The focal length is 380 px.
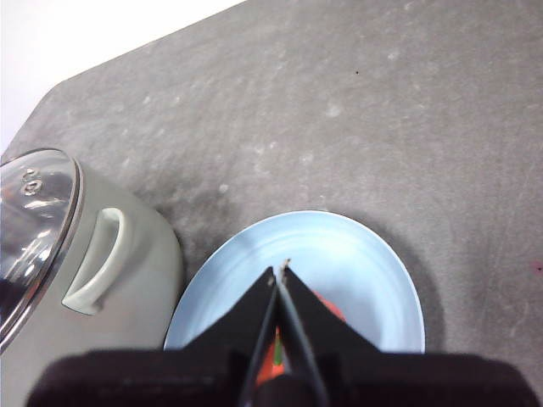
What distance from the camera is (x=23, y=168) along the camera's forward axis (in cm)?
35.8

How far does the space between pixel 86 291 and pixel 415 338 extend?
0.674 ft

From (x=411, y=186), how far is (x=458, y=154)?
4.5 centimetres

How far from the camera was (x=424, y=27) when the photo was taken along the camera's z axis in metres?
0.411

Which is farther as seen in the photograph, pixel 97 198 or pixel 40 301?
pixel 97 198

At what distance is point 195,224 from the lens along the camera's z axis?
1.341 feet

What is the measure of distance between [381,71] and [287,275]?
1.130ft

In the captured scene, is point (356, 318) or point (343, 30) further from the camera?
point (343, 30)

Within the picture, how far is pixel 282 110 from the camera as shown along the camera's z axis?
17.67 inches

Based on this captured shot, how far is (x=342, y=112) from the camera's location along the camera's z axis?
399 millimetres

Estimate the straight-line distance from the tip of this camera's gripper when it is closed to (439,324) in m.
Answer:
0.164

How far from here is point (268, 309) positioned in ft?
0.321

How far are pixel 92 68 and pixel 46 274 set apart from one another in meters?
0.758

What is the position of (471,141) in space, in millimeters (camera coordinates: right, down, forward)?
(155, -49, 309)

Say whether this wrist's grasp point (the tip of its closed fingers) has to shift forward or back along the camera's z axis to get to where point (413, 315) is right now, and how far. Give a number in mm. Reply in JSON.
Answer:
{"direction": "forward", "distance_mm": 106}

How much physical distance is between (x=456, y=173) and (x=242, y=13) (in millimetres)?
498

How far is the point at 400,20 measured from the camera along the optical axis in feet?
1.431

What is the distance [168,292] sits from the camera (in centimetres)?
31.7

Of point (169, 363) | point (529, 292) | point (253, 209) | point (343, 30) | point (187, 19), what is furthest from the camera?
point (187, 19)

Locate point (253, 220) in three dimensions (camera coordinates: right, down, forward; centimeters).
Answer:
(-2.5, 1.7, 37.5)

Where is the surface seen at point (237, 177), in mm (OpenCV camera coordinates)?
(-45, -27, 420)

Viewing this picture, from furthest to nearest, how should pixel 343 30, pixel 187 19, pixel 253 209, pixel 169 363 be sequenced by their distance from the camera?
pixel 187 19, pixel 343 30, pixel 253 209, pixel 169 363

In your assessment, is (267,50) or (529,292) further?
(267,50)

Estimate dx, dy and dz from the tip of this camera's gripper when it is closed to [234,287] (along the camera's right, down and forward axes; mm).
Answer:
(-38, 48, 202)

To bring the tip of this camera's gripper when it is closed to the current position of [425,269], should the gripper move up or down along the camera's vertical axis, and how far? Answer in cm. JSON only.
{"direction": "down", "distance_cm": 2.1}

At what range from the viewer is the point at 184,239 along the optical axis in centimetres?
40.3

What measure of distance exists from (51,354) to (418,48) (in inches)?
16.32
